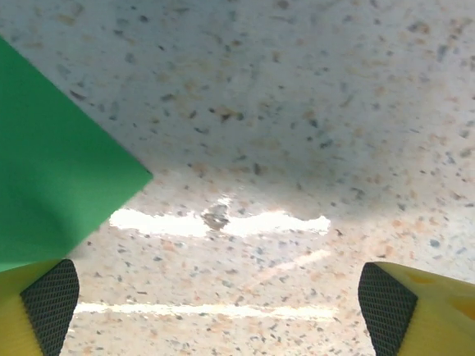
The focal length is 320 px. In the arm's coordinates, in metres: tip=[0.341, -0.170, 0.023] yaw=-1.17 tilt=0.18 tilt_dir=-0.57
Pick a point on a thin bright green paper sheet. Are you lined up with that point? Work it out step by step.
Thin bright green paper sheet: at (38, 175)
Going straight down, the gripper lands at: (211, 249)
Offset right in the picture: about -0.048 m
Offset up in the picture: about 0.029 m
Picture right, in the arm's axes = (cos(yaw), sin(yaw)) = (cos(-1.17), sin(-1.17)) = (0.390, -0.921)
Picture up, in the arm's axes = (-sin(yaw), cos(yaw)) = (0.921, 0.390)
Move = offset right * picture right + offset up * picture up = -0.048 * (0.390, -0.921) + 0.029 * (0.921, 0.390) = (0.008, 0.056) m
New position = tip + move = (0.341, -0.170) + (0.008, 0.056) = (0.349, -0.114) m
Distance to move = sqrt(0.008^2 + 0.056^2) = 0.057 m
Lined up (within 0.02 m)? 0.057 >= 0.02, so no
